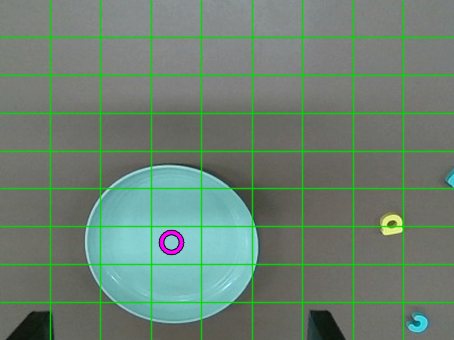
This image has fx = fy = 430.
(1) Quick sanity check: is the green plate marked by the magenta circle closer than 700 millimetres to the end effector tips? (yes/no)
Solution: yes
